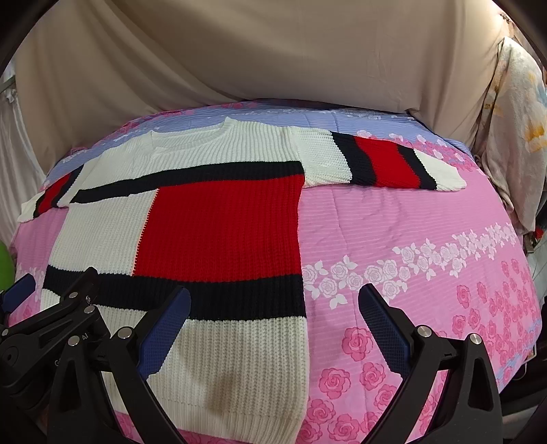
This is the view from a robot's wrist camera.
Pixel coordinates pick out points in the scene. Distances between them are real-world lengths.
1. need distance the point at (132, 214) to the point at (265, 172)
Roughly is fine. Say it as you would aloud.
two hundred twenty-four millimetres
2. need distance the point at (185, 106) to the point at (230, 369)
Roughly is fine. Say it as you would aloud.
six hundred eighty-four millimetres
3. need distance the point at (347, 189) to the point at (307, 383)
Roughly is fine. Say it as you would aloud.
two hundred eighty millimetres
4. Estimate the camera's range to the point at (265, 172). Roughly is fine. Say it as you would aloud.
three hundred twenty-seven millimetres
